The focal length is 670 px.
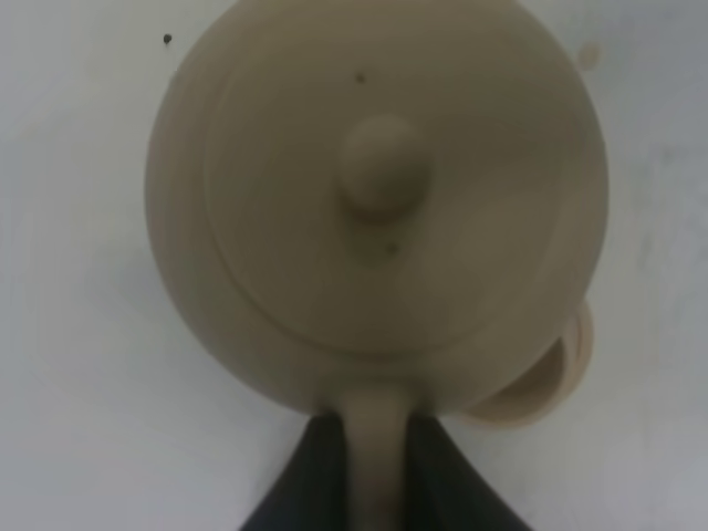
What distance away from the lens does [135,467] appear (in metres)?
0.298

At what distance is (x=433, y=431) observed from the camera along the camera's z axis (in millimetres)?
110

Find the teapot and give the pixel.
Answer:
[375, 189]

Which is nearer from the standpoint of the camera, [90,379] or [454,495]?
[454,495]

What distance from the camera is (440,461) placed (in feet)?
0.327

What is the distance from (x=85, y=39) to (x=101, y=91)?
20 millimetres

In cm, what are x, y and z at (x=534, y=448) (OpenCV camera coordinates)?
(7.1, 7.1, 27.2)

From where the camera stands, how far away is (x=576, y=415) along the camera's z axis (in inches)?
10.53

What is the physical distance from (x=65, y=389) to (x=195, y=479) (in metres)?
0.069

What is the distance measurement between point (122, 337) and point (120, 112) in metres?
0.094

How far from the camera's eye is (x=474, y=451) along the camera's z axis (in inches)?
10.87

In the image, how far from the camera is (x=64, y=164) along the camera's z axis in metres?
0.268

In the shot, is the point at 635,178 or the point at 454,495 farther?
the point at 635,178

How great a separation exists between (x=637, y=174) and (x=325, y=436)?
182 mm

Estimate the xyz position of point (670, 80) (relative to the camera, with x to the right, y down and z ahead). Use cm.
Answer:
(10.9, -6.7, 23.7)

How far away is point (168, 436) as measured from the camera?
0.969ft

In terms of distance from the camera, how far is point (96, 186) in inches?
10.67
